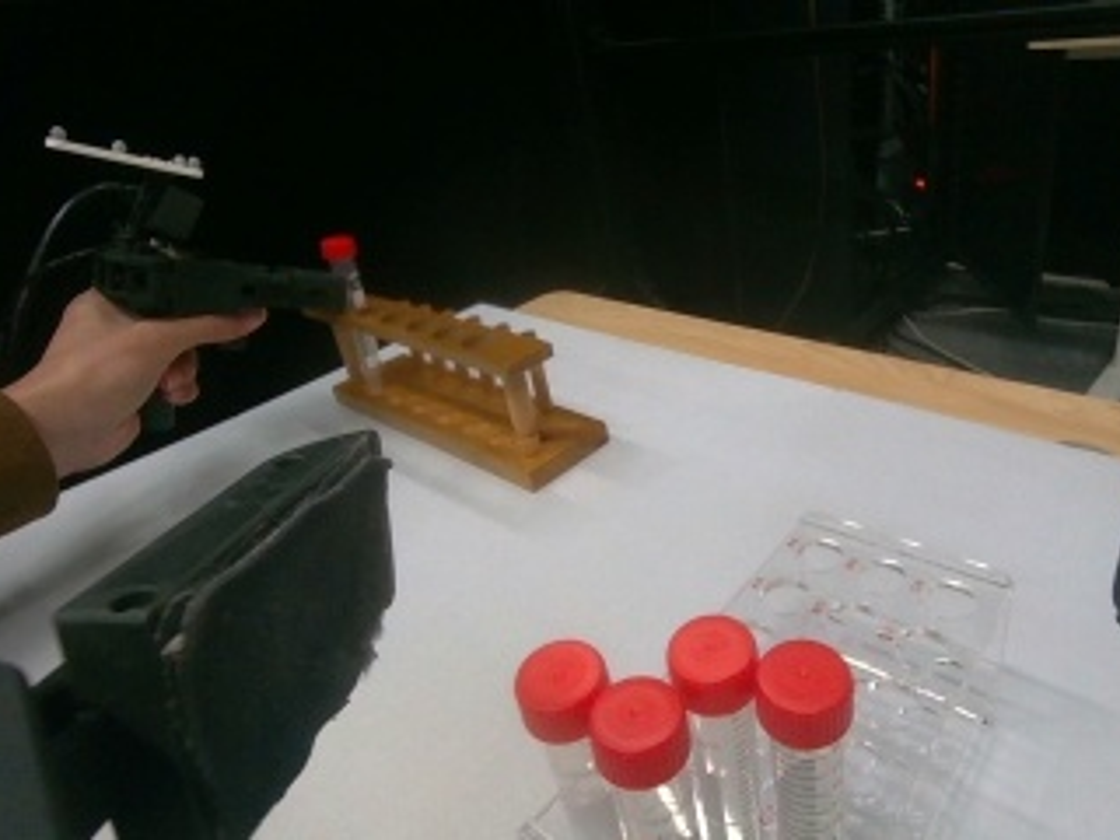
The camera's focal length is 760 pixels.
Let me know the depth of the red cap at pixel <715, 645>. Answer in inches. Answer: 6.7 in.
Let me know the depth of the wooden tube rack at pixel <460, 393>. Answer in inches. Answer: 21.9 in.
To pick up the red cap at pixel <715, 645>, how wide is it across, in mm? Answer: 19 mm.
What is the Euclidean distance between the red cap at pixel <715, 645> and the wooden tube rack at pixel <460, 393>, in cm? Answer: 42.4 cm.
